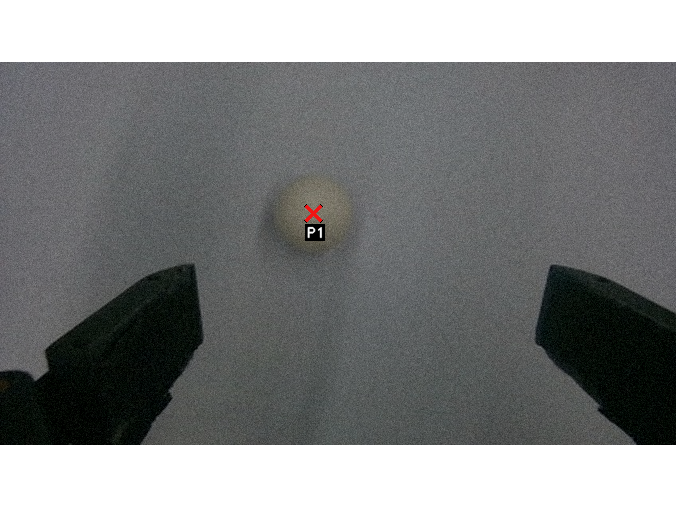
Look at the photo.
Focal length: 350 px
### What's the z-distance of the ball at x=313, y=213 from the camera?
About 6.7 in.

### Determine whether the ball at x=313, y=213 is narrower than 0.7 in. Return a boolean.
False

